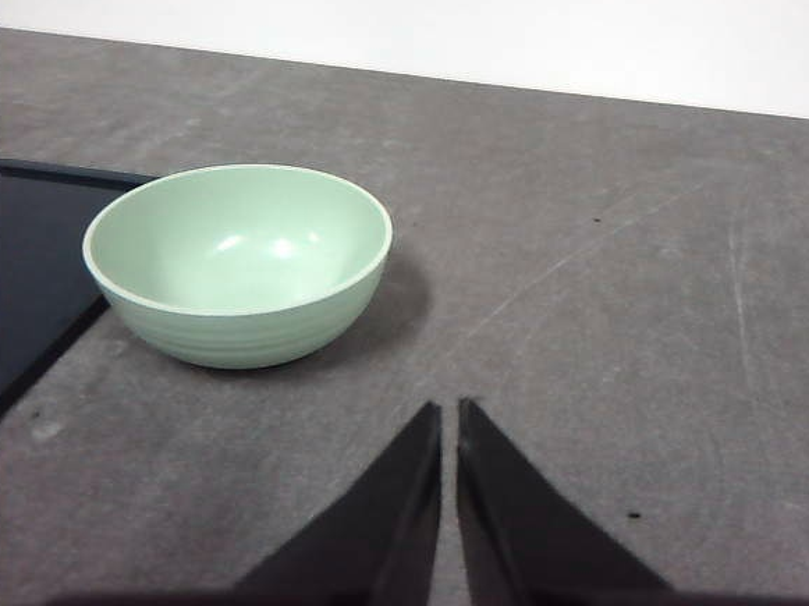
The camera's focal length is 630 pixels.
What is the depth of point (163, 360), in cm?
29.8
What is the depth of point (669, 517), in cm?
24.8
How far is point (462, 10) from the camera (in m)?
0.663
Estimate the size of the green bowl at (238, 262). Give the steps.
Real size ≈ 12.1 cm
Opposite edges: (87, 267), (383, 267)
Apparent size = 383 − 87 = 296 px
